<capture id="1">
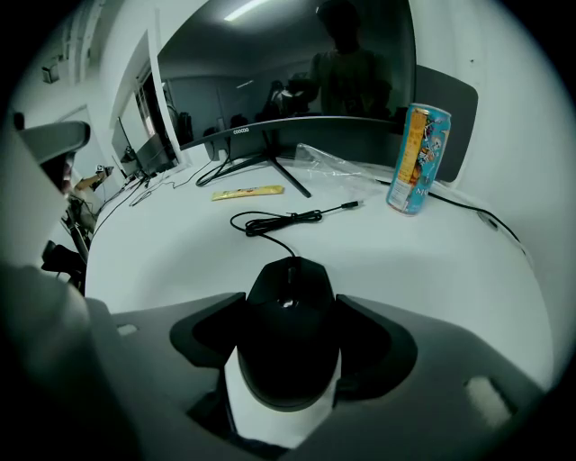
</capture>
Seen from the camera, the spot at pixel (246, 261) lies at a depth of 14 centimetres.
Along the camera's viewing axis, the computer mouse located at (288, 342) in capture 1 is 7 centimetres out.
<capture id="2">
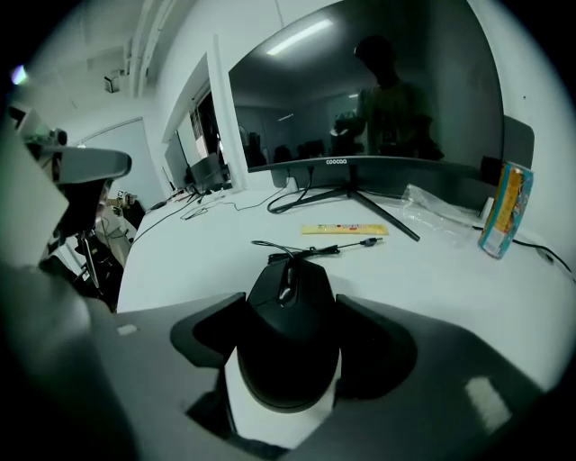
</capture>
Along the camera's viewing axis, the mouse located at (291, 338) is 7 centimetres out.
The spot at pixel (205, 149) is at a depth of 124 centimetres.
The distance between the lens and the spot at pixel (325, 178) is 36 centimetres.
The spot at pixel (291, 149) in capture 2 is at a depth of 30 centimetres.
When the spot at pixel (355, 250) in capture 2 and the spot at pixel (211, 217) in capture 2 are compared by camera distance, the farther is the spot at pixel (211, 217) in capture 2.
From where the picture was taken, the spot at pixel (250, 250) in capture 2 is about 22 centimetres away.
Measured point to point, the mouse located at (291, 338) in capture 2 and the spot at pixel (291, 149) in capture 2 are 35 centimetres apart.
